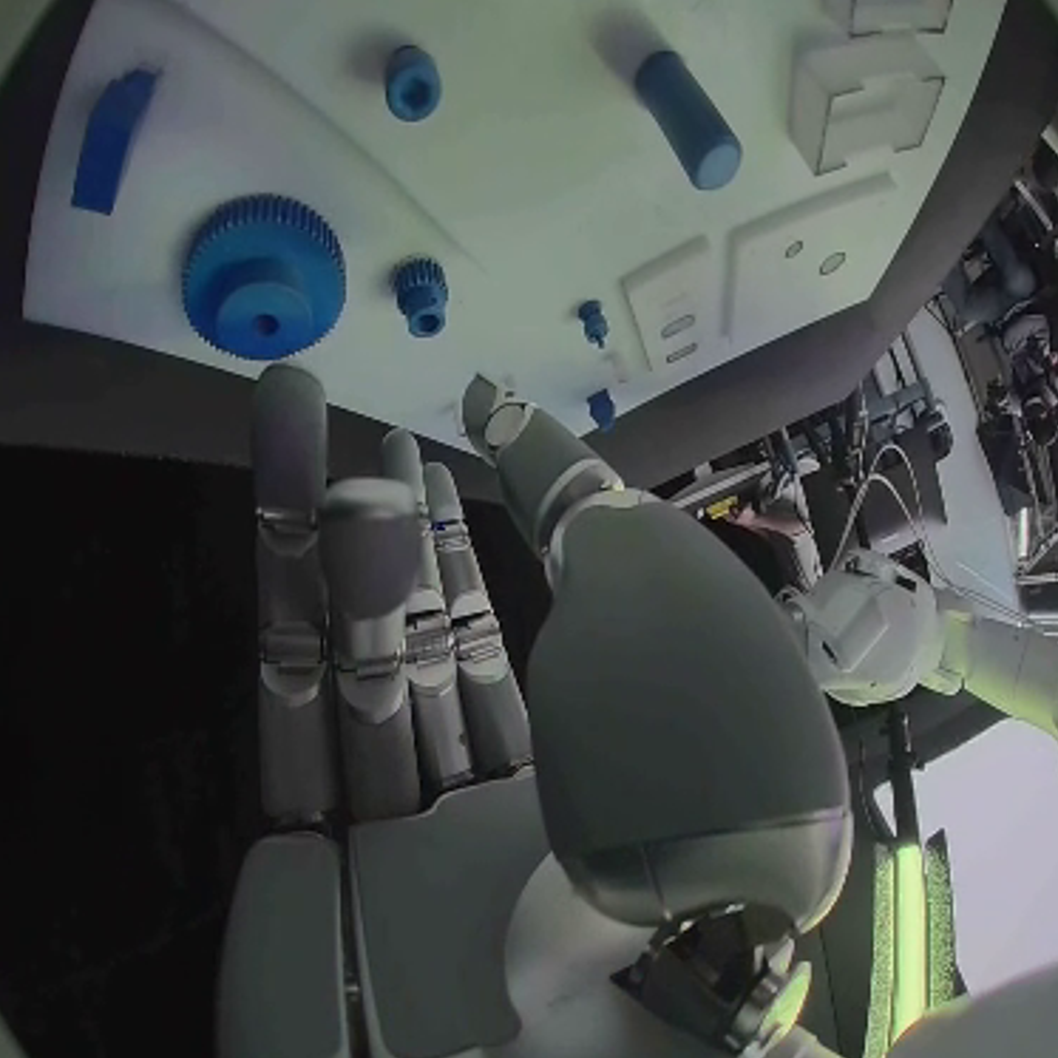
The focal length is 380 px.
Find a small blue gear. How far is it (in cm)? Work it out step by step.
Pixel: (424, 296)
Edges: (414, 262), (432, 337)
Apparent size = √((432 - 414)² + (337 - 262)²) = 77 px
True size ≈ 2.6 cm
Depth = focal length × true size / apparent size = 380 × 2.6 / 77 = 12.8 cm
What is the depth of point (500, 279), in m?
0.16
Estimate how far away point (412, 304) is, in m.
0.13
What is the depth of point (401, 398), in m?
0.21
